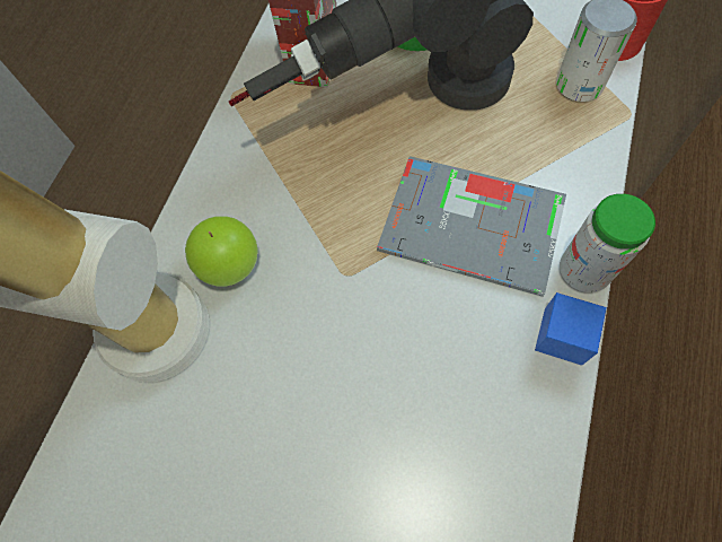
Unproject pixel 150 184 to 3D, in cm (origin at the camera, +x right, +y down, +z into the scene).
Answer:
(-70.6, -29.0, 184.6)

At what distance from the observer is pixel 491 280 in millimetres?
659

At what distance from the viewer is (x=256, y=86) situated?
1.993 ft

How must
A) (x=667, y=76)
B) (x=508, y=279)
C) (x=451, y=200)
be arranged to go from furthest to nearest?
(x=667, y=76), (x=451, y=200), (x=508, y=279)

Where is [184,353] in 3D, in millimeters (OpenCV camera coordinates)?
(-198, 93, 617)

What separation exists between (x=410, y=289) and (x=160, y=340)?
293mm

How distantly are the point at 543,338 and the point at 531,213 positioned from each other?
172 mm

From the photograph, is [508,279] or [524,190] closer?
[508,279]

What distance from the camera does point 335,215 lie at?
71.4 cm

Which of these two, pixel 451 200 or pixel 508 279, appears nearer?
pixel 508 279

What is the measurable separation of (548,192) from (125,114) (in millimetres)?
1735

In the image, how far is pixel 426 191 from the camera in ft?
2.328

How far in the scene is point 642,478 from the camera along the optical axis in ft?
2.934

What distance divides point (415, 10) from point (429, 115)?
0.630 feet

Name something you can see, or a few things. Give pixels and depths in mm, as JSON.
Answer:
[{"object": "can", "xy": [595, 49], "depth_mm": 677}, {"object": "book", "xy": [474, 225], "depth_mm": 686}, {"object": "cube", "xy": [571, 329], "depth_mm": 581}, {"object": "jar", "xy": [607, 242], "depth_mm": 547}]

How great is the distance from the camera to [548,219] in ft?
2.241

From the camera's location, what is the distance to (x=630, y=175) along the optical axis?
1.756m

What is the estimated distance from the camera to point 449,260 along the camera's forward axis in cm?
66.9
